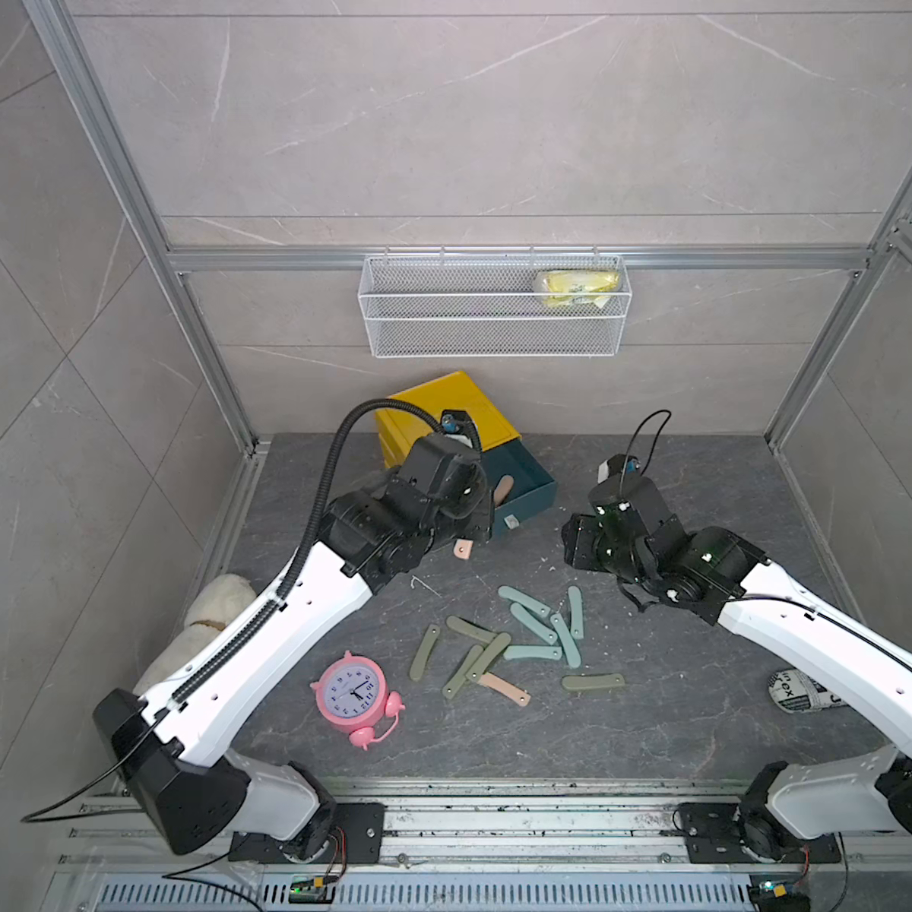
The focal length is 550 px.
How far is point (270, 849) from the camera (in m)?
0.737
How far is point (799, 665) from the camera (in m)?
0.483
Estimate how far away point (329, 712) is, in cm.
82.8
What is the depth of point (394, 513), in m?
0.501
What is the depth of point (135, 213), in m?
0.860
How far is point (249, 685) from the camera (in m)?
0.424
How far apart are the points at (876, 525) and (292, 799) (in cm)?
101.6
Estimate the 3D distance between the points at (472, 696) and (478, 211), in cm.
77.2
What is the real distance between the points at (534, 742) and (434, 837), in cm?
18.8
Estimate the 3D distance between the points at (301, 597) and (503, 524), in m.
0.456
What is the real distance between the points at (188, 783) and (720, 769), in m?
0.727
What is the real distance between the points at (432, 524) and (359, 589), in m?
0.100
